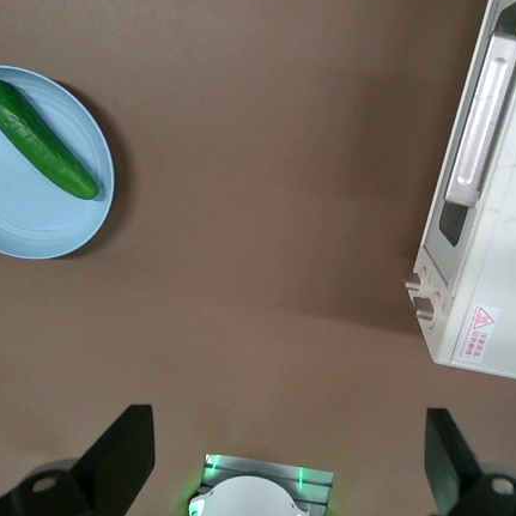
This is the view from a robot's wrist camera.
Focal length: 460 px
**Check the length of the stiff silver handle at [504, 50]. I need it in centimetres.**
Roughly 13.4 centimeters at its longest.

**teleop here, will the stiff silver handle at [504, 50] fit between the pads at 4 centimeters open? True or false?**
True

